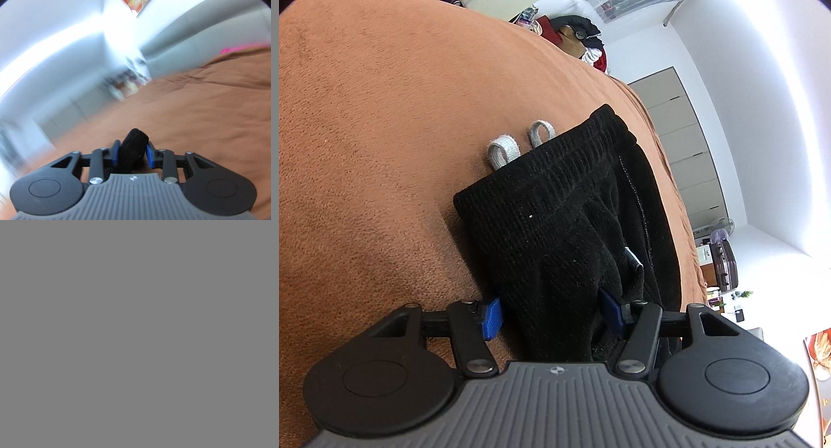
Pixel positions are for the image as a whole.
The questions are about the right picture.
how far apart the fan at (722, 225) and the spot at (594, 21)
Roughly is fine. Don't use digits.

One hundred twenty-three inches.

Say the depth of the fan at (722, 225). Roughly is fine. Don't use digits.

One hundred twenty-six inches.

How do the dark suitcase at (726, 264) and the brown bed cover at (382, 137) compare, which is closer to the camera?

The brown bed cover.

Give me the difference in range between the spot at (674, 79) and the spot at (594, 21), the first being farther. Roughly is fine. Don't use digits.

Twenty-nine inches.

